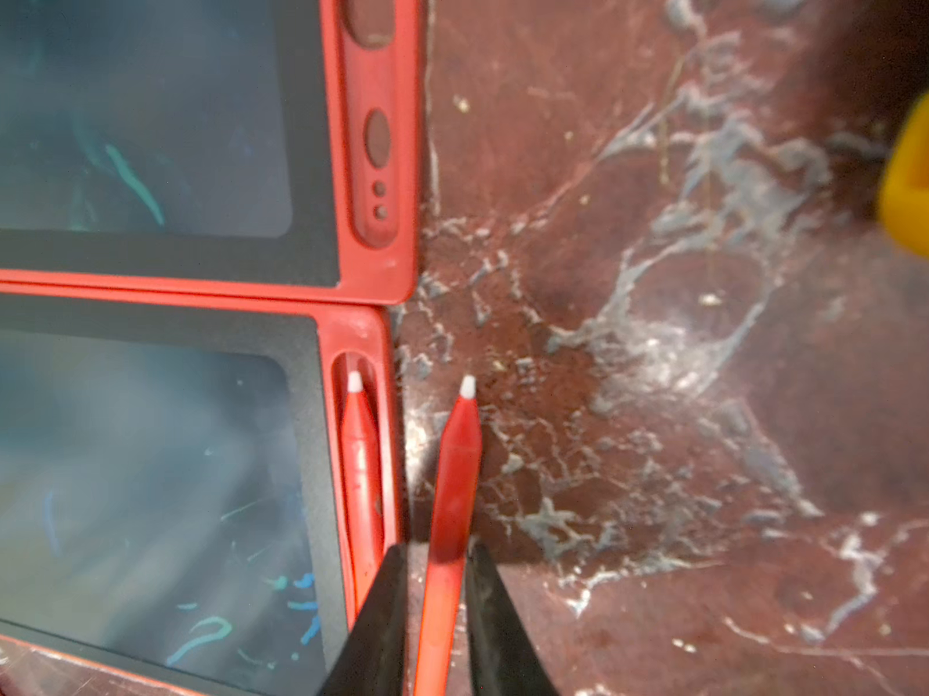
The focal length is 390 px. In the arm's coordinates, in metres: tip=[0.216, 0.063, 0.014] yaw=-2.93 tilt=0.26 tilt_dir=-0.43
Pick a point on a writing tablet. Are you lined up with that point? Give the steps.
Writing tablet: at (97, 481)
Going straight down, the gripper lands at: (437, 562)
Error right in the image ≈ -0.106 m
Error up in the image ≈ 0.003 m
Image right, in the arm's axes = (cos(yaw), sin(yaw)) = (cos(-2.93), sin(-2.93)) = (-0.978, -0.210)
Image up, in the arm's axes = (-sin(yaw), cos(yaw)) = (0.210, -0.978)
Move = error right * image right + error up * image up = -0.106 * (-0.978, -0.210) + 0.003 * (0.210, -0.978) = (0.104, 0.019) m
New position = tip + move = (0.216, 0.063) + (0.104, 0.019) = (0.320, 0.082) m
Length of the move = sqrt(0.104^2 + 0.019^2) = 0.106 m
Lined up (within 0.02 m)? 0.106 >= 0.02, so no
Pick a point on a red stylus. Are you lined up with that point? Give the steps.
Red stylus: at (454, 477)
Going straight down, the gripper lands at: (437, 562)
Error right in the image ≈ 0.003 m
Error up in the image ≈ 0.024 m
Image right, in the arm's axes = (cos(yaw), sin(yaw)) = (cos(-2.93), sin(-2.93)) = (-0.978, -0.210)
Image up, in the arm's axes = (-sin(yaw), cos(yaw)) = (0.210, -0.978)
Move = error right * image right + error up * image up = 0.003 * (-0.978, -0.210) + 0.024 * (0.210, -0.978) = (0.002, -0.024) m
New position = tip + move = (0.216, 0.063) + (0.002, -0.024) = (0.218, 0.039) m
Length of the move = sqrt(0.002^2 + (-0.024)^2) = 0.024 m
Lined up (within 0.02 m)? 0.024 >= 0.02, so no
